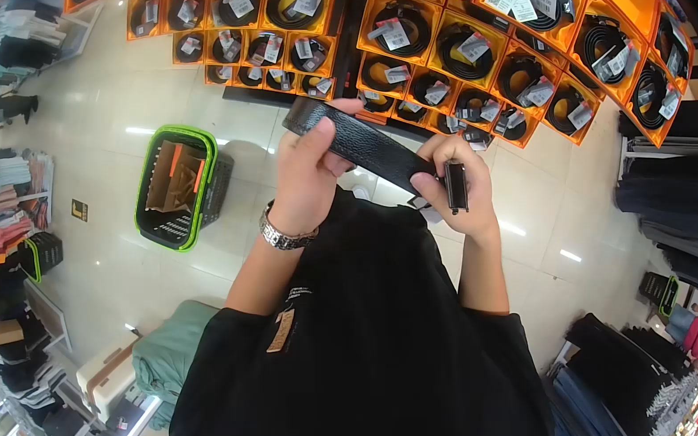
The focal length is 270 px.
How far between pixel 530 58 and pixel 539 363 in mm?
2321

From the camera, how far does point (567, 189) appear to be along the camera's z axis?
134.6 centimetres

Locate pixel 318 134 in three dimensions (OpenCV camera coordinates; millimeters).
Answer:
(-23, -65, 206)

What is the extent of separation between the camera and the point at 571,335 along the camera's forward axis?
1548 millimetres

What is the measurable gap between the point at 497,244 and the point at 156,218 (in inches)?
54.79

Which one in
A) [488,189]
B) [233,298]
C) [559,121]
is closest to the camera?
[488,189]

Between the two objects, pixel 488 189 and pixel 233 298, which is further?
pixel 233 298

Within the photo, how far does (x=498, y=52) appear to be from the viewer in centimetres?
44.6

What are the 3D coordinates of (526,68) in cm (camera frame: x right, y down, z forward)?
(41.2, -35.9, 46.7)

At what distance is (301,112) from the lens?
23.2 cm

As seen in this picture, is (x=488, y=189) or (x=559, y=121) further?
(x=559, y=121)

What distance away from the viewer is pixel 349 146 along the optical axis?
22.5 cm

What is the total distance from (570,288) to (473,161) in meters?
2.070

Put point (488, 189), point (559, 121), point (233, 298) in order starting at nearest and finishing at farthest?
point (488, 189) → point (233, 298) → point (559, 121)

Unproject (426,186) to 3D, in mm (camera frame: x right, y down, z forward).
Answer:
(70, -30, 242)

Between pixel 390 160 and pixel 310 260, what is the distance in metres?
0.184

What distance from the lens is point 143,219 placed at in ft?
3.347

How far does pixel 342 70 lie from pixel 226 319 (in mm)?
1027

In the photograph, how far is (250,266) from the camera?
0.315 metres

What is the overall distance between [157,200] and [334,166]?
3.531 ft

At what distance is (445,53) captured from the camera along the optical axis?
0.485 m

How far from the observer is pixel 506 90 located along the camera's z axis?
49.6 cm
